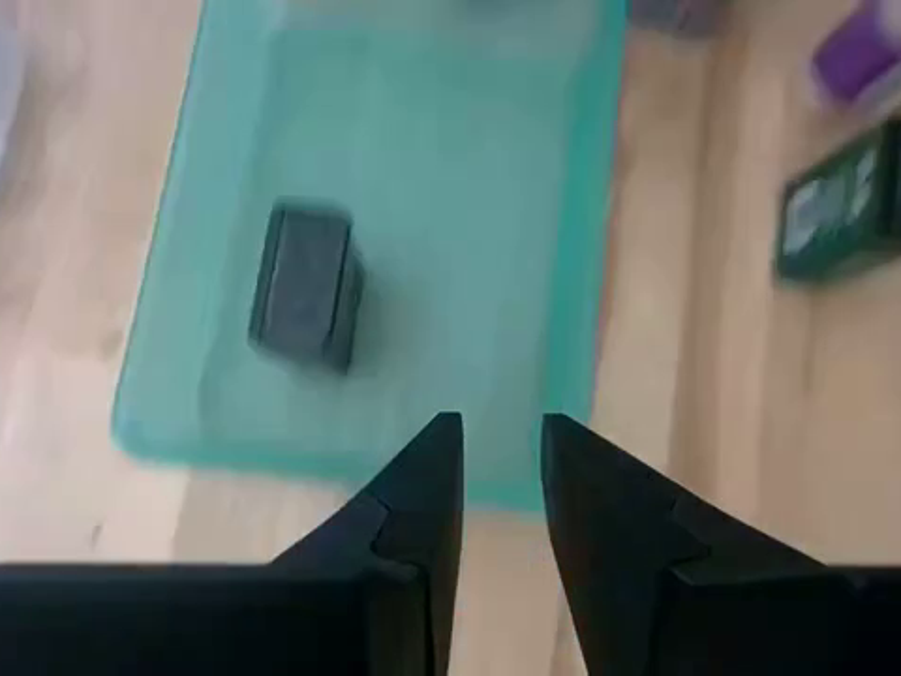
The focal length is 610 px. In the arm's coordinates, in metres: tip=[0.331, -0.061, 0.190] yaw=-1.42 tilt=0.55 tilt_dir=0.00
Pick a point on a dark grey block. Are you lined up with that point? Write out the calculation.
Dark grey block: at (305, 284)
Spot straight below the gripper: (428, 460)
Gap right in the picture ≈ -0.052 m
Gap up in the picture ≈ 0.064 m
Picture right, in the arm's axes = (cos(yaw), sin(yaw)) = (cos(-1.42), sin(-1.42)) = (0.150, -0.989)
Picture up, in the arm's axes = (-sin(yaw), cos(yaw)) = (0.989, 0.150)
Move = gap right · picture right + gap up · picture up = -0.052 · (0.150, -0.989) + 0.064 · (0.989, 0.150) = (0.055, 0.061) m
Target = tip + move = (0.331, -0.061) + (0.055, 0.061) = (0.386, 0.000) m
Length of the move = √(0.055² + 0.061²) = 0.082 m
Lined up (within 0.02 m)? 0.082 ≥ 0.02, so no
